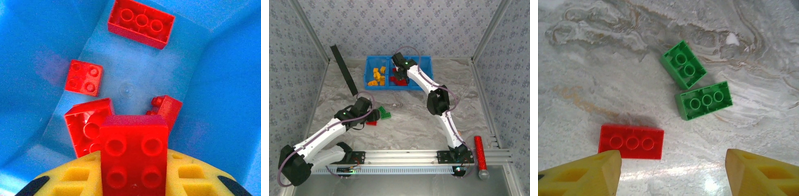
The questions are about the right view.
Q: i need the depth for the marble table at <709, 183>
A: About 8.3 inches
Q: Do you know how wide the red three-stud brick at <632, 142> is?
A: About 1.3 inches
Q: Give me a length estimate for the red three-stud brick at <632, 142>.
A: About 2.5 inches
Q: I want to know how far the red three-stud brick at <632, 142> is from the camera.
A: About 6.5 inches
